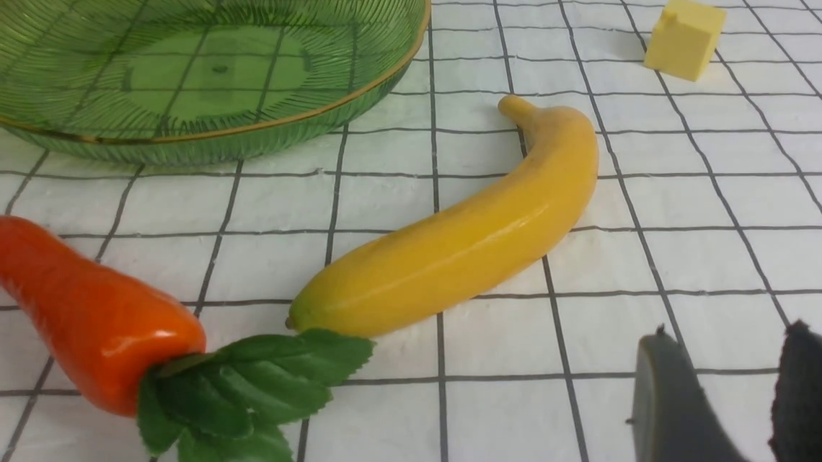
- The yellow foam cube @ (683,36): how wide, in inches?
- ~1.5 inches
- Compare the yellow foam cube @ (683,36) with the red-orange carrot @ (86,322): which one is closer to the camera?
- the red-orange carrot
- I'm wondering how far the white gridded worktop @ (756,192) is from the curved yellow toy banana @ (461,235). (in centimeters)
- ~17.3 centimeters
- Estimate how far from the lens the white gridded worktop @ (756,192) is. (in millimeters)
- ~338 millimeters
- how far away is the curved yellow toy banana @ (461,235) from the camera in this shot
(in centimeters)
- ~25.4 centimeters
